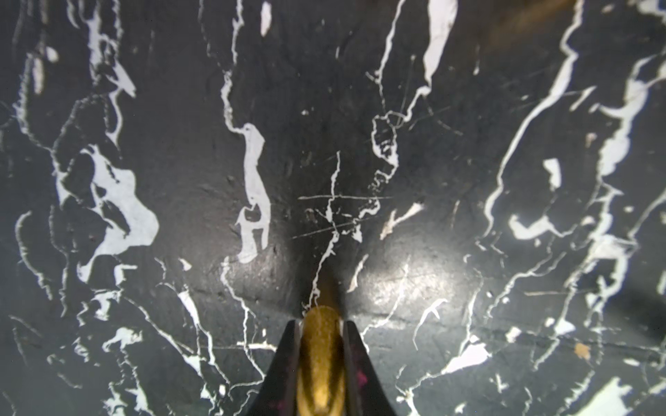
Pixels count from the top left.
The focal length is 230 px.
my fingertips and the gold cap seen at (321, 353), less than 4 centimetres apart?
=> yes
